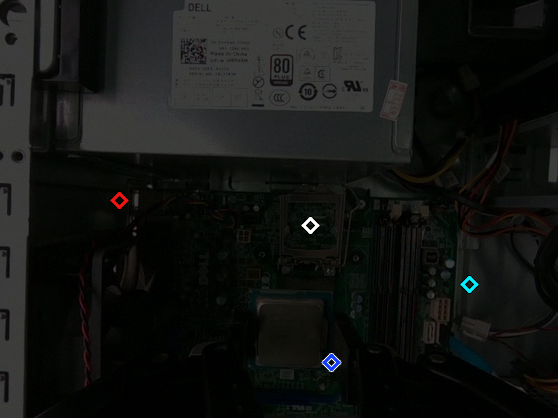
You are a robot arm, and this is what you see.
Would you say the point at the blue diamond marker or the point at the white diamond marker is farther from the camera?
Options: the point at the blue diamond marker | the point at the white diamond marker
the point at the white diamond marker
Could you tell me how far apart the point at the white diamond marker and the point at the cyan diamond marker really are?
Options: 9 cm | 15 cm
15 cm
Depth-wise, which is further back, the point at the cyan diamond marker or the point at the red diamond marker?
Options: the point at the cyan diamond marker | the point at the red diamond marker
the point at the cyan diamond marker
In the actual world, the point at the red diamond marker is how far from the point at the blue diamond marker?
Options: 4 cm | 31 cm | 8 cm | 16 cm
16 cm
